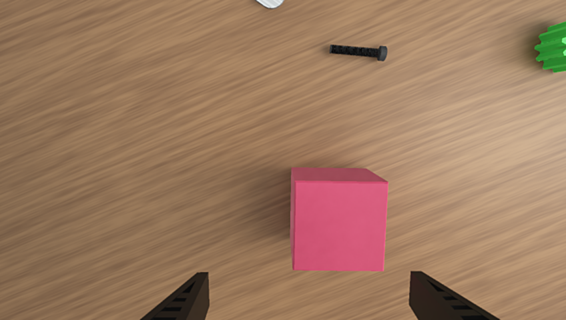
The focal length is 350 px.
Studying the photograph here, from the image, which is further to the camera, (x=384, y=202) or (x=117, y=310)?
(x=117, y=310)

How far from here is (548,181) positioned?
20.0 cm

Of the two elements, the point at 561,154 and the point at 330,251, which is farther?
the point at 561,154

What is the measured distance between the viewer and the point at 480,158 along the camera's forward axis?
0.198 metres

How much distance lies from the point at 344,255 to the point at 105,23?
170 mm

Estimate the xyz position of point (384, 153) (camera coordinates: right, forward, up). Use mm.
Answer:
(57, 197, 4)

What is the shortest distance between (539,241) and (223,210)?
7.22 inches

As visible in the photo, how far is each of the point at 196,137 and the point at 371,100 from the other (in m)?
0.098

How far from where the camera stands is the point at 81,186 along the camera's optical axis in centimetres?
19.7

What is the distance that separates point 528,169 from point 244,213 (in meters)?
0.163

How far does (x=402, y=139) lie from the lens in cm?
19.6

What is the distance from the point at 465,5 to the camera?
0.187 meters

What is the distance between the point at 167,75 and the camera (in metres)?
0.190

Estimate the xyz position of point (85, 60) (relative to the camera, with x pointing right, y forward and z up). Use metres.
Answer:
(-0.106, 0.189, 0.053)

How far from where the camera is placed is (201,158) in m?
0.196

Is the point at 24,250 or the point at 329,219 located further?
the point at 24,250

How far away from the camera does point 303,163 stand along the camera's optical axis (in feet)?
0.646
